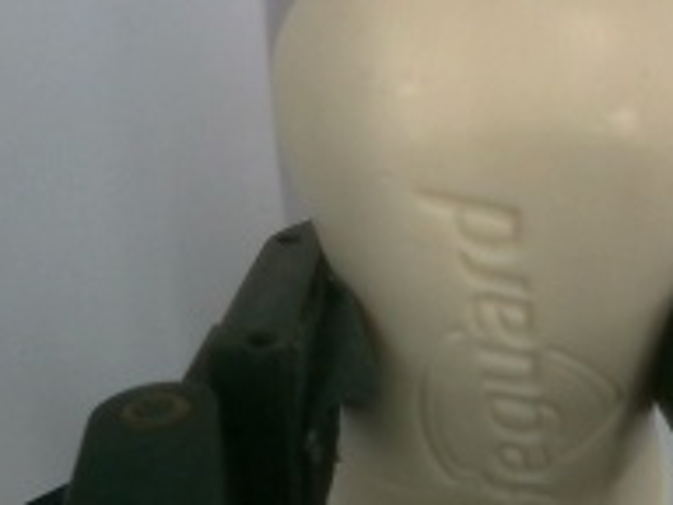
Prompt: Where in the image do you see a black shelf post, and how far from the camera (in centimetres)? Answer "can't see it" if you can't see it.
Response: can't see it

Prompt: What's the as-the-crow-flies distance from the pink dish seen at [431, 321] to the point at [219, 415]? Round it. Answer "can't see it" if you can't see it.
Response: can't see it

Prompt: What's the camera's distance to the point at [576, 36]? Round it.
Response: 7 cm

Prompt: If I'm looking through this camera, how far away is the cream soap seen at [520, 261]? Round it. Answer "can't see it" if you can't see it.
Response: 8 cm

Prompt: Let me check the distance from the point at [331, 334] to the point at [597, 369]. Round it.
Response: 3 cm

